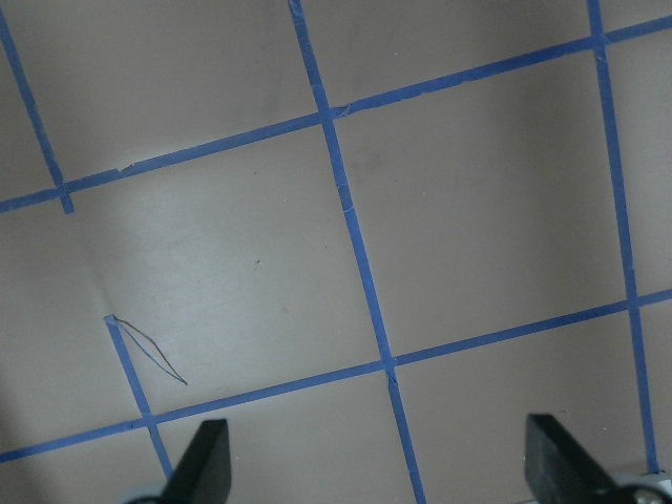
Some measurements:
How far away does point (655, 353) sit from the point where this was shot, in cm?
Roughly 47.2 cm.
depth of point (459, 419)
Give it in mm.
Roughly 489 mm.
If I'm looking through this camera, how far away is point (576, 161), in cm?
Roughly 43.2 cm.
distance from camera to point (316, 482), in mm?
Roughly 505 mm.
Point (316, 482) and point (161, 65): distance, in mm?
Roughly 427 mm.
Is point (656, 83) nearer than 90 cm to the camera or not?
Yes.
